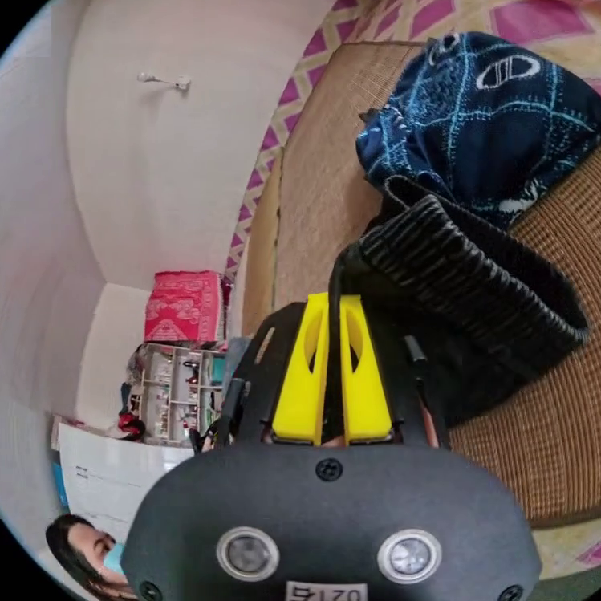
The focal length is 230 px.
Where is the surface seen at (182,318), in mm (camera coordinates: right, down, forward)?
(-1588, 244, 2897)

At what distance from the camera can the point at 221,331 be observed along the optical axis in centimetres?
302.7

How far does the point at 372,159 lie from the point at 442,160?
5.03 inches

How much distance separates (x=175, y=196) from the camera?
6.743 feet

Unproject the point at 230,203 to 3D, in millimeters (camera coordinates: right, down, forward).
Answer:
(-739, -981, 2204)

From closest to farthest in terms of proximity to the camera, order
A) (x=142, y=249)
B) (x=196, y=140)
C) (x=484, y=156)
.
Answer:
(x=484, y=156), (x=196, y=140), (x=142, y=249)

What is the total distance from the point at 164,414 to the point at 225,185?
9.376 ft

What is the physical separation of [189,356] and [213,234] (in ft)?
5.563

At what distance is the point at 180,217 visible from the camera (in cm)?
228.2

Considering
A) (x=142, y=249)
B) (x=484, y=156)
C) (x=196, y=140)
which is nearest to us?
(x=484, y=156)

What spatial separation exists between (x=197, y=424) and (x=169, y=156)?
10.163 ft

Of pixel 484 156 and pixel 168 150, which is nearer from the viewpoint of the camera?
pixel 484 156

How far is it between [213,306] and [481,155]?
3179 millimetres

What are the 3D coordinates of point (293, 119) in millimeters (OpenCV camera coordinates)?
(-107, -1378, 1444)

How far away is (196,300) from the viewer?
300.2cm

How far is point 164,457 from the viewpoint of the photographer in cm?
197.3

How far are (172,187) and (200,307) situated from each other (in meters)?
1.572

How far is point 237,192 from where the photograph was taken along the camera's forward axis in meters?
2.105

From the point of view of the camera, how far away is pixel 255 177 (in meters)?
1.941

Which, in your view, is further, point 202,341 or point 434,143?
point 202,341

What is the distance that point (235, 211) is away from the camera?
2301 millimetres

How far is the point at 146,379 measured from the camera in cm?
265.3

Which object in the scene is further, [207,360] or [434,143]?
[207,360]
